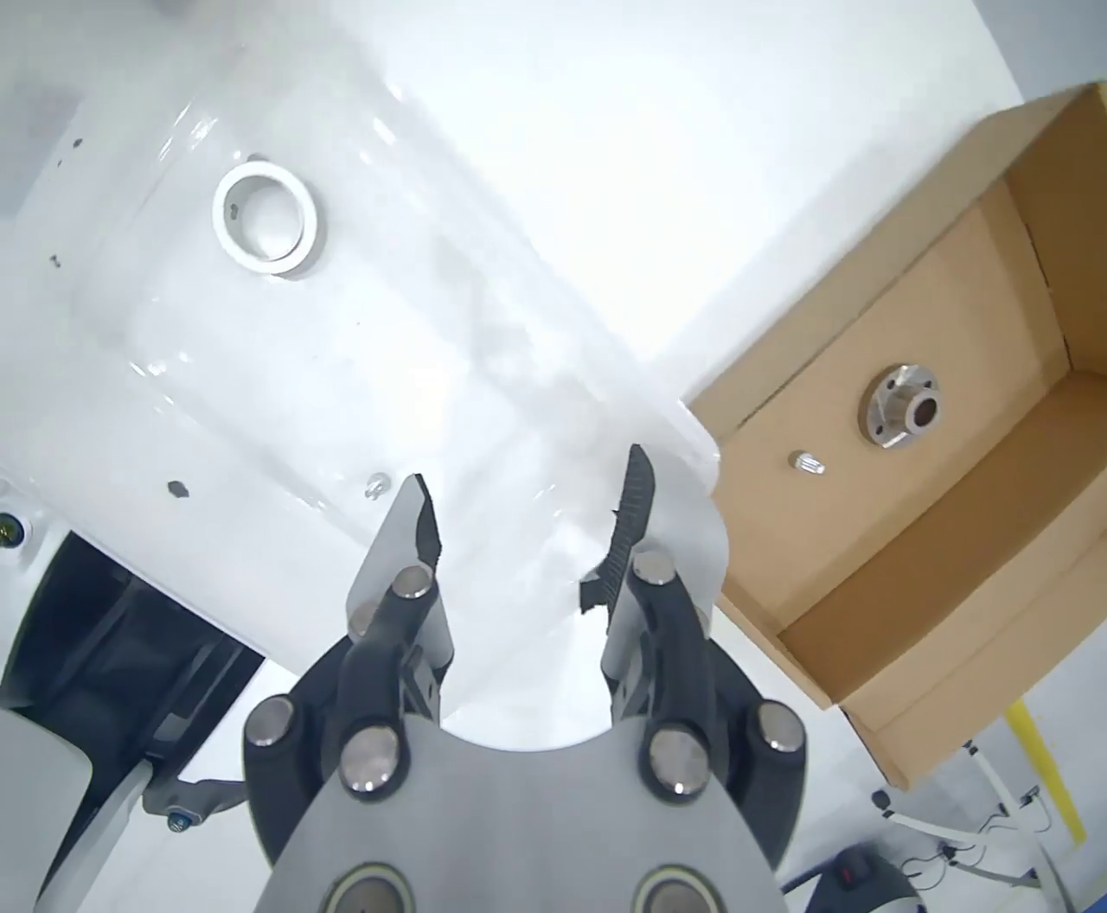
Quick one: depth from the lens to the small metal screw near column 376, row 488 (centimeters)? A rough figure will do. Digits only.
26
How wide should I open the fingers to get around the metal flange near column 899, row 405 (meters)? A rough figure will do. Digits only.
0.05
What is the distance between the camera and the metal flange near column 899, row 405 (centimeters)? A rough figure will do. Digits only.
26
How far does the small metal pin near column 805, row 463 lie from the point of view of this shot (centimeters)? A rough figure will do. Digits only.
28
